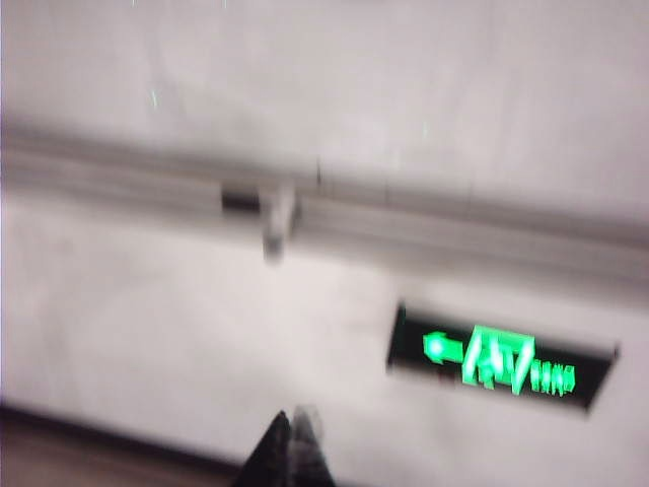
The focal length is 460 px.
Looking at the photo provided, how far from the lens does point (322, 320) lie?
0.492 meters

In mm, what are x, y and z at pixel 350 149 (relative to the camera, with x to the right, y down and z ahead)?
(17, -79, 395)

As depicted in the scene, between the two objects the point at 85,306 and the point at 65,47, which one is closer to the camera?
the point at 65,47

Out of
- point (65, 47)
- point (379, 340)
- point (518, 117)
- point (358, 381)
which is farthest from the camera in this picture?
point (358, 381)

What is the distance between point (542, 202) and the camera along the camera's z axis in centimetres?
38.2

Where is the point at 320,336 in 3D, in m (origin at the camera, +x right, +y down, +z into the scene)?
(-0.010, 0.104, 0.508)

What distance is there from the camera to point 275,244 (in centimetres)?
37.9

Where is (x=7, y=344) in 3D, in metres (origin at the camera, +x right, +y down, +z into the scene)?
(-0.464, 0.147, 0.665)

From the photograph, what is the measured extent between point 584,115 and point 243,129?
0.271 meters

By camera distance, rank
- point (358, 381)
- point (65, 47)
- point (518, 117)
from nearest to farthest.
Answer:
point (518, 117) → point (65, 47) → point (358, 381)

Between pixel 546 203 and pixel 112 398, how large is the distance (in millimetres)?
636

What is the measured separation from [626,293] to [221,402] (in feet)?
1.605

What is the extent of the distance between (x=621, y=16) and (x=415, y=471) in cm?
54.6

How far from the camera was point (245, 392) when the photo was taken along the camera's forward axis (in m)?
0.597

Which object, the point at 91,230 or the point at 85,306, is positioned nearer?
the point at 91,230

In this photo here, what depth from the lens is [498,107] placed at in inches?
13.85

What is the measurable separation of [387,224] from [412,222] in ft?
0.071

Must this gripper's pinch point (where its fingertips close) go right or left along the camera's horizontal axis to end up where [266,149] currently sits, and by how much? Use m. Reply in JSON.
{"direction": "left", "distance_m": 0.048}

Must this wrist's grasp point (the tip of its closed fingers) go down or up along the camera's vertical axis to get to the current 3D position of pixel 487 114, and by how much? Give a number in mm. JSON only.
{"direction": "up", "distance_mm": 136}

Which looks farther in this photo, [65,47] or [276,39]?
[65,47]

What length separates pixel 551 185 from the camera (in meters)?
0.374

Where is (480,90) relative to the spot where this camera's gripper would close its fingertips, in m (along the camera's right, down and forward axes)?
(0.122, -0.151, 0.253)

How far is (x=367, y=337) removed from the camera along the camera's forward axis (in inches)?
19.37

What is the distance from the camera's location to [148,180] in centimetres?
43.1

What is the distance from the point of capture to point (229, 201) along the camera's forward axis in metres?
0.406

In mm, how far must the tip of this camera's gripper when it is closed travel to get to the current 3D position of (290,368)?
470

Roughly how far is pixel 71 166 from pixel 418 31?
337mm
